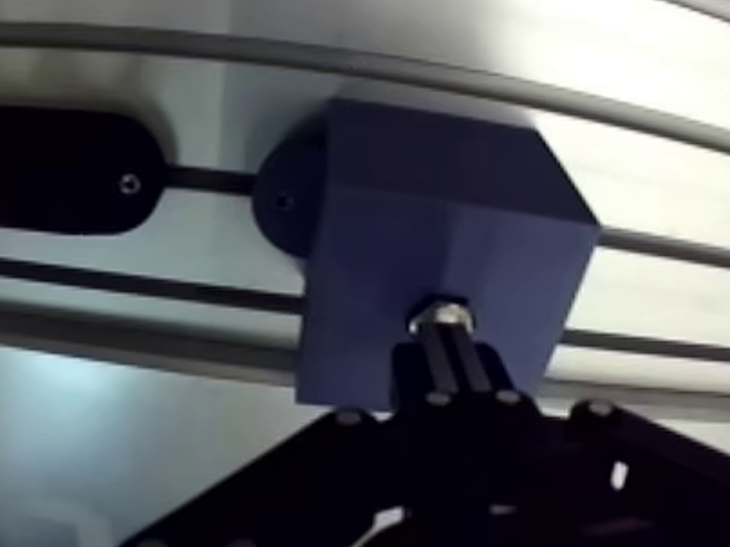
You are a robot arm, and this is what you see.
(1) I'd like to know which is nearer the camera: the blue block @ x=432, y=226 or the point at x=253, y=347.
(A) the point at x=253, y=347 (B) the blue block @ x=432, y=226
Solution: B
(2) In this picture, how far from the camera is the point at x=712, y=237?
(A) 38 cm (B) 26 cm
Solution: B
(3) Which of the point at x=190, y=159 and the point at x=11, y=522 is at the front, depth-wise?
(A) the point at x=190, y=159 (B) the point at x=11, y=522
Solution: A
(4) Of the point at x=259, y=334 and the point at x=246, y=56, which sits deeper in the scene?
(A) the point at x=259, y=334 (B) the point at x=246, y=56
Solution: A
